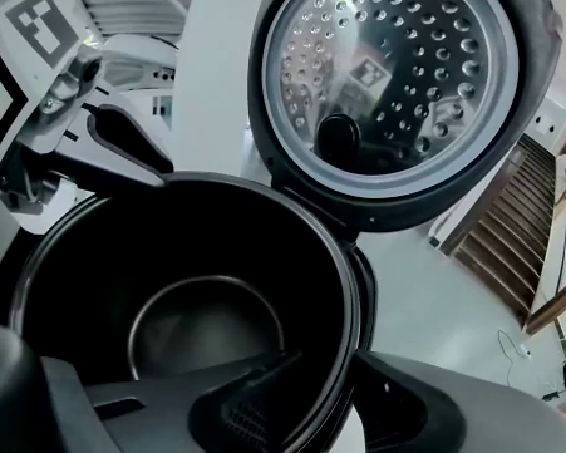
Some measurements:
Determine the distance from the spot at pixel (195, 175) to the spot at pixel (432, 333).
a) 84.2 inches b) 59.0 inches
b

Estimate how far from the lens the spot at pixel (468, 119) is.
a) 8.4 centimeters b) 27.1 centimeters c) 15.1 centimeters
a

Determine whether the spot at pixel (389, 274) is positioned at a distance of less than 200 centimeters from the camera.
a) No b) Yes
b

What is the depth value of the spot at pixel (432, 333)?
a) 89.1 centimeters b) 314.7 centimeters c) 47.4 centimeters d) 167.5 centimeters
a

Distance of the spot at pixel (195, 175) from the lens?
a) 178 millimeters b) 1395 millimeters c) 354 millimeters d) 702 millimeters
a

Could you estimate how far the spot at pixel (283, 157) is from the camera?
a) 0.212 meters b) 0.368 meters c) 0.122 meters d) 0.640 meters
a

